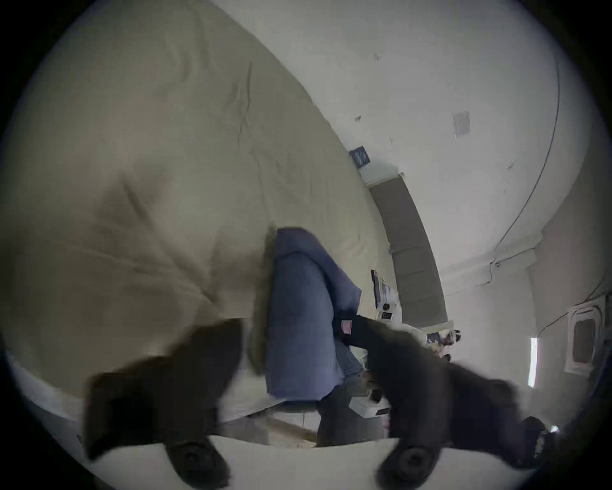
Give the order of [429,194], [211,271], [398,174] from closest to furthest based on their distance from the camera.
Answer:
1. [211,271]
2. [398,174]
3. [429,194]

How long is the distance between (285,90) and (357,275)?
23.42 inches

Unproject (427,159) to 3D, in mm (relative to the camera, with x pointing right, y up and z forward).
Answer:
(1014, 716, 1181)

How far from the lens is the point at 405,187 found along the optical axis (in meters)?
1.209

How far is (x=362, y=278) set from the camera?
0.510 metres

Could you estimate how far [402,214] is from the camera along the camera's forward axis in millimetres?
1139

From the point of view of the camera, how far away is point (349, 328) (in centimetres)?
26.0

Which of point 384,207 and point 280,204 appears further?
point 384,207

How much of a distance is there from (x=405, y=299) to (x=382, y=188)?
859 millimetres

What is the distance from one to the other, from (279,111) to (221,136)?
9.38 inches

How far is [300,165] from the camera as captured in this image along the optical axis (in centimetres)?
33.4

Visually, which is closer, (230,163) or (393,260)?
(230,163)

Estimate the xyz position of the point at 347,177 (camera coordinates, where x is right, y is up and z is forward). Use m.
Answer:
(0.173, 0.291, 0.721)

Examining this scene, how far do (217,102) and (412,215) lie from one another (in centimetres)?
125.8

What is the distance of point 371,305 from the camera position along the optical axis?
1.772 feet

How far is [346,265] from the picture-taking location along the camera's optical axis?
1.322ft

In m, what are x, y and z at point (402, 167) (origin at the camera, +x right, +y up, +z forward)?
(0.798, 0.652, 1.288)

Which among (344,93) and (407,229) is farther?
(407,229)

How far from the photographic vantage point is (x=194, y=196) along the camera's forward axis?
0.129 m

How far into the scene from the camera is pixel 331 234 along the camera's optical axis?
0.374 m

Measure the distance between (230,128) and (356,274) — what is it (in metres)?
0.417

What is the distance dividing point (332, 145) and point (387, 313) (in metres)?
0.701

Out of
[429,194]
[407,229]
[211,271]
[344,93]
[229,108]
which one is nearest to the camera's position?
[211,271]
